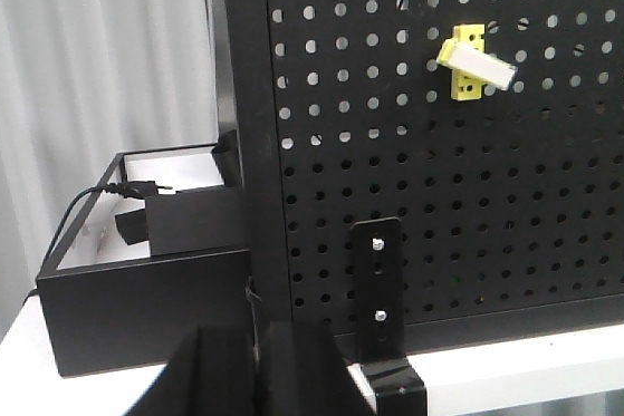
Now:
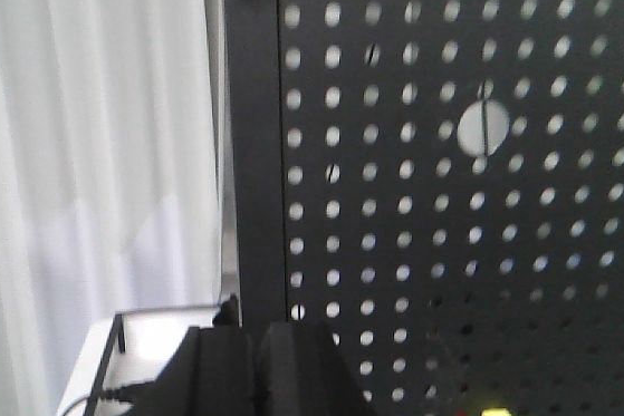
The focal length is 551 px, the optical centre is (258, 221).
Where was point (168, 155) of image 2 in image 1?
[161, 30]
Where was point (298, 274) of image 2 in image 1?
out of view
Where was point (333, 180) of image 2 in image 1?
out of view
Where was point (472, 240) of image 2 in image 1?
out of view
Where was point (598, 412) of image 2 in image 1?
[567, 29]
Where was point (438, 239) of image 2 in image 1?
out of view
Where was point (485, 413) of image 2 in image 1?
[455, 27]
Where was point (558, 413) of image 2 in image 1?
[528, 30]
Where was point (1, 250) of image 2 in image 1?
[4, 134]
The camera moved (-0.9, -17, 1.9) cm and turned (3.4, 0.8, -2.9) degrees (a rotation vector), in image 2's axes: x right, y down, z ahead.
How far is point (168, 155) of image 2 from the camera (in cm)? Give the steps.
In image 1: (161, 30)
Lens distortion: small
Corrected for the turn = (161, 30) rotated by (-3.4, -0.8, 2.9) degrees = (164, 61)
Disparity in y = 61 − 155 = -94 px
Pixels from centre = 61 − 221 = -160 px
Depth = (focal length × move down − pixels from centre × move ahead) ÷ disparity = (551 × (-17) − (-160) × 1.9) ÷ (-94) = (-9367 − (-304)) ÷ (-94) = -9063 ÷ (-94) = 96.4 cm
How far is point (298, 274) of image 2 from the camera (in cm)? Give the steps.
In image 1: out of view, so can't triangulate
Estimated depth ≈ 24.5 cm
